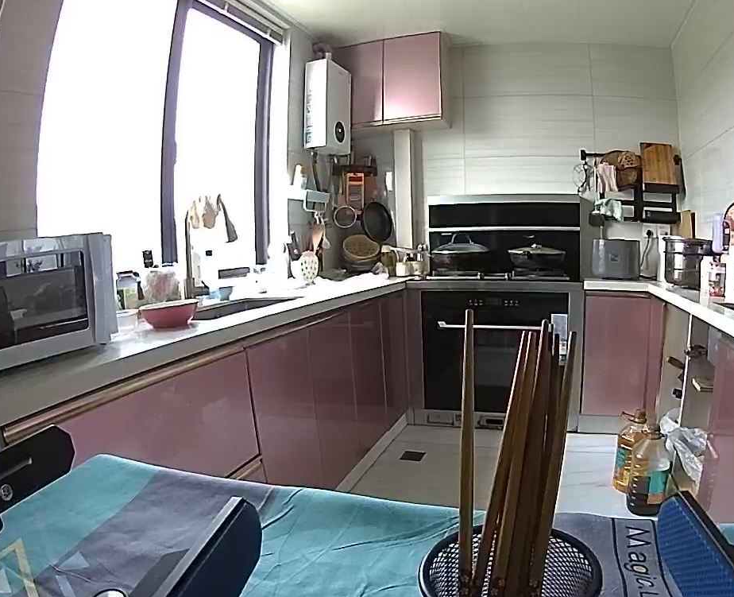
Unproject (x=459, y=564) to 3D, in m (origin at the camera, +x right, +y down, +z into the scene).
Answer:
(0.043, 0.132, 0.214)

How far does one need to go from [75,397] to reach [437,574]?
765 millimetres

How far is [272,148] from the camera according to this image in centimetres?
245.9

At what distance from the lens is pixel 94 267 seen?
3.005 feet

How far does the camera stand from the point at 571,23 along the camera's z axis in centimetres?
224.6

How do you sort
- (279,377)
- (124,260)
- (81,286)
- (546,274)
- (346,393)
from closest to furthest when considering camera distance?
(81,286), (279,377), (124,260), (346,393), (546,274)

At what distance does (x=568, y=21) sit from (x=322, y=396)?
2.313 m

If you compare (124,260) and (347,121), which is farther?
(347,121)

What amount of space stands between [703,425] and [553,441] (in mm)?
1508

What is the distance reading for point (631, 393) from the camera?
6.895ft

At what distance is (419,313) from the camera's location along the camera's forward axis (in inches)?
96.54

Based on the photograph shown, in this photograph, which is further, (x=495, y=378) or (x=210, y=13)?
(x=495, y=378)

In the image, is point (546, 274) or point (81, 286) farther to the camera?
point (546, 274)

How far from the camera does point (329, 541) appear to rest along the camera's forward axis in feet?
1.238

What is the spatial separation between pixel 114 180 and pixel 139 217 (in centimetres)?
18.5

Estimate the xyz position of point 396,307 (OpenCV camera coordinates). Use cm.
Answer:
(15.0, 4.4, 246.0)

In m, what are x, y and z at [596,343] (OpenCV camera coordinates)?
(1.091, 0.196, 2.138)

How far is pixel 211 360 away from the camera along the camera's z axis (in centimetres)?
109.8

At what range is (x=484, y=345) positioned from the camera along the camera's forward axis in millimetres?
2358

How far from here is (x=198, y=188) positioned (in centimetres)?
204.1

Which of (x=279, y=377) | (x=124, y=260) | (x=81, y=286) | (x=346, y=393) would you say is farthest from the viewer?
(x=346, y=393)

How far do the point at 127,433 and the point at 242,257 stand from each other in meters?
1.607

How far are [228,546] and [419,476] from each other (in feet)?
6.539
